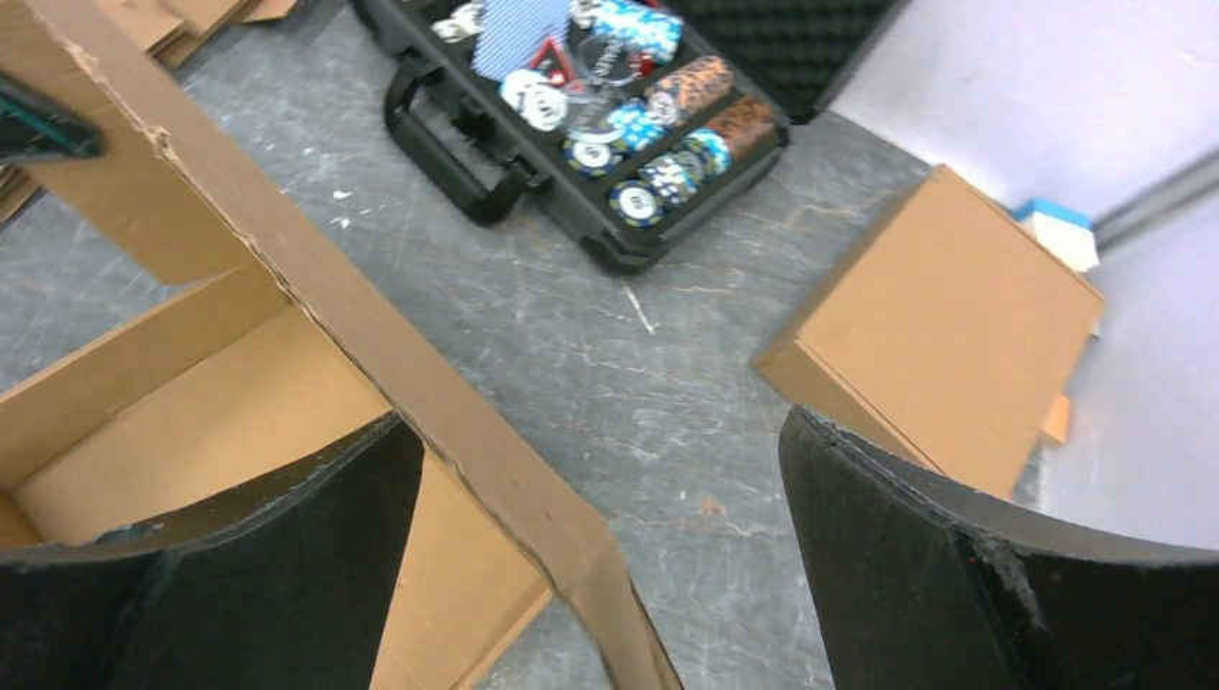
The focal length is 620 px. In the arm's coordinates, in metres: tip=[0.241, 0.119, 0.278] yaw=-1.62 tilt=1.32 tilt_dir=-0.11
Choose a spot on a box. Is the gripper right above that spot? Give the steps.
Box: pixel (276, 355)
Where the gripper would land: (503, 548)
Offset right in the image ≈ -0.155 m
Offset up in the image ≈ 0.115 m
Image right, in the arm's axes = (cos(yaw), sin(yaw)) = (cos(-1.62), sin(-1.62)) = (-0.049, -0.999)
Image up, in the arm's axes = (-sin(yaw), cos(yaw)) = (0.999, -0.049)
Move = offset right × image right + offset up × image up = -0.155 × (-0.049, -0.999) + 0.115 × (0.999, -0.049) = (0.122, 0.149) m
New position = tip + move = (0.241, 0.119) + (0.122, 0.149) = (0.363, 0.268) m
Length of the move = √(0.122² + 0.149²) = 0.193 m
Lined up (within 0.02 m)? 0.193 ≥ 0.02, so no
